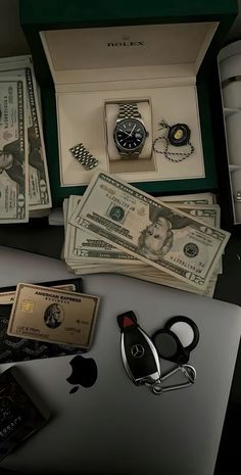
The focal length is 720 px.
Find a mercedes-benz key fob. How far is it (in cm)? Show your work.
Position in the image: (138, 351)
Endpoints: (124, 313), (149, 383)
Span in pixels = sqrt((149 - 124)^2 + (383 - 313)^2) = 74 px
Actual span ≈ 7.8 cm
Distance = focal length * actual span / span in pixels = 720 * 7.8 / 74 = 75.9 cm
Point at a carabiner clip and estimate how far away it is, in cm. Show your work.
Position in the image: (173, 387)
Endpoints: (152, 390), (195, 370)
Span in pixels = sqrt((195 - 152)^2 + (390 - 370)^2) = 47 px
Actual span ≈ 5.0 cm
Distance = focal length * actual span / span in pixels = 720 * 5.0 / 47 = 76.6 cm
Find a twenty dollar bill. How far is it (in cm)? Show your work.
Position in the image: (150, 230)
Endpoints: (83, 197), (215, 263)
Span in pixels = sqrt((215 - 83)^2 + (263 - 197)^2) = 148 px
Actual span ≈ 15.9 cm
Distance = focal length * actual span / span in pixels = 720 * 15.9 / 148 = 77.4 cm
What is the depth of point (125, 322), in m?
0.76
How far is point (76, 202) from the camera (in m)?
0.77
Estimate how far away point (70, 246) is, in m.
0.77
